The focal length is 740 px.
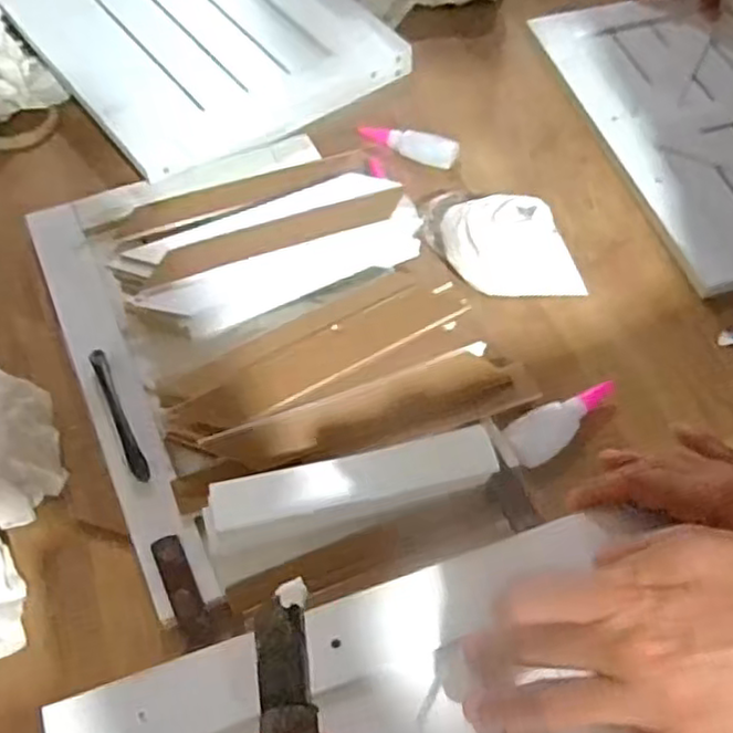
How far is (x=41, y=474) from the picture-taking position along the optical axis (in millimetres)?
531

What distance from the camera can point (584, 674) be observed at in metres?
0.270

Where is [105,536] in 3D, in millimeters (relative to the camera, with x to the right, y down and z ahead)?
(-186, 125, 533)

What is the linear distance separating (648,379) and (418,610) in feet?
1.127

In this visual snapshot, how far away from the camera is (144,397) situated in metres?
0.583

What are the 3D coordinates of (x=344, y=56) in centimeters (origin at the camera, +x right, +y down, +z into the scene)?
(-1.8, -30.8, 80.5)

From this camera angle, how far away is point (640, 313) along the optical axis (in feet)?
2.103

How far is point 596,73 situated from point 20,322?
63.1 cm

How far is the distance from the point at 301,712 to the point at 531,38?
2.753 ft

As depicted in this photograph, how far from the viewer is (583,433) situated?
566mm

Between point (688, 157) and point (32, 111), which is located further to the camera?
point (32, 111)

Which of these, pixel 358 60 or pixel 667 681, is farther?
pixel 358 60

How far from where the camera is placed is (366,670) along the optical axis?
0.337 meters

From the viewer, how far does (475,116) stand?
81.6 cm

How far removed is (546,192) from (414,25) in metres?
0.301

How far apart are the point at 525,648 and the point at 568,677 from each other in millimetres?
20

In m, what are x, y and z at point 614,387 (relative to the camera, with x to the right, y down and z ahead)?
(0.209, 0.020, 0.608)

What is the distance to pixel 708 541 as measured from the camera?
0.271 metres

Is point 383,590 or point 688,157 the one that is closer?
point 383,590

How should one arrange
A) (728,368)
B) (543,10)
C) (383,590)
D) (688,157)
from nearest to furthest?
(383,590)
(728,368)
(688,157)
(543,10)

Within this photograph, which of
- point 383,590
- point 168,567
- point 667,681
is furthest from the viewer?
point 168,567

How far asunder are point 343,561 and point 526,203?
350 millimetres

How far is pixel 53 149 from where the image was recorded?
792 millimetres
